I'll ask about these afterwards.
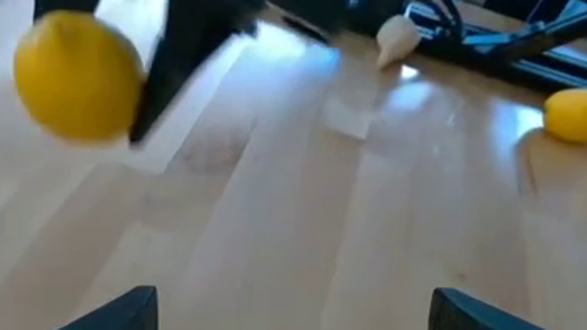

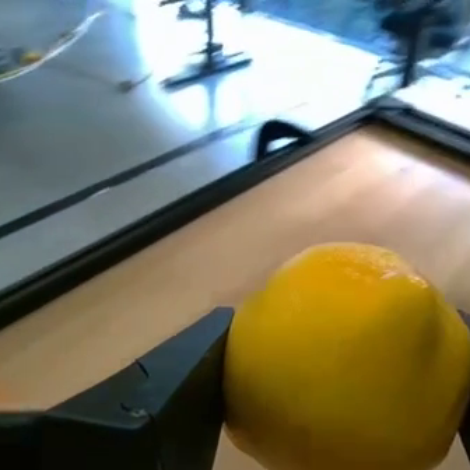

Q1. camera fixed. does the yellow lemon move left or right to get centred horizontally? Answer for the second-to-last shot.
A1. Right

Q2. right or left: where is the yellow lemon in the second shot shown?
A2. Right

